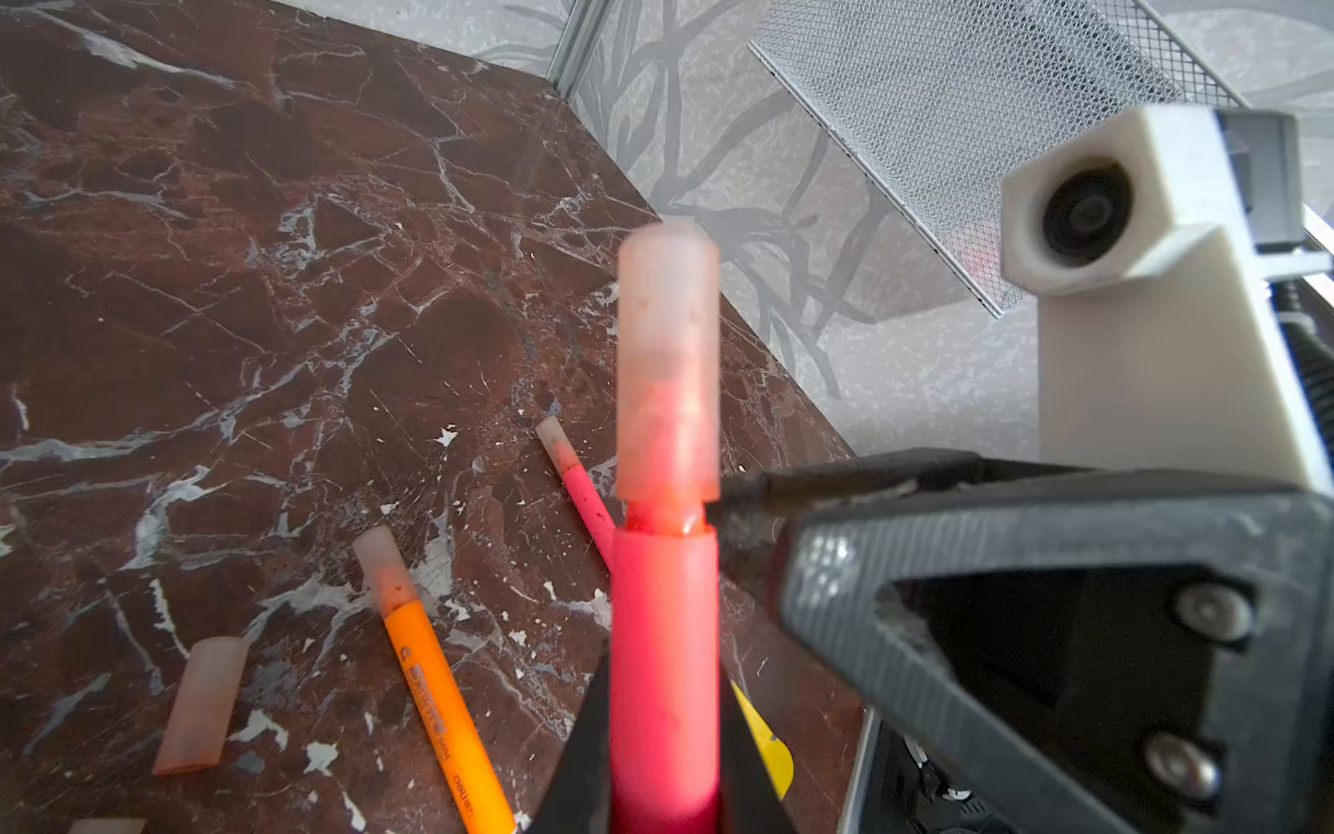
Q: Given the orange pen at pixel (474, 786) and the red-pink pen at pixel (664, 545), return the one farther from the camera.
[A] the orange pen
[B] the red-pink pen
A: A
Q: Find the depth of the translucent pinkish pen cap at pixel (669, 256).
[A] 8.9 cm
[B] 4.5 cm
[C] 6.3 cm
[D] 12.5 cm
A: C
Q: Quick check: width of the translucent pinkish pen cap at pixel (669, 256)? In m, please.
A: 0.014 m
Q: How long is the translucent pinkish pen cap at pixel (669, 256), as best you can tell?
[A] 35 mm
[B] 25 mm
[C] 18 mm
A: A
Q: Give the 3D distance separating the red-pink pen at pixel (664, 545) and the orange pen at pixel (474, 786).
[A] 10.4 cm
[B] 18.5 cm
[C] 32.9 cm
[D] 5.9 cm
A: B
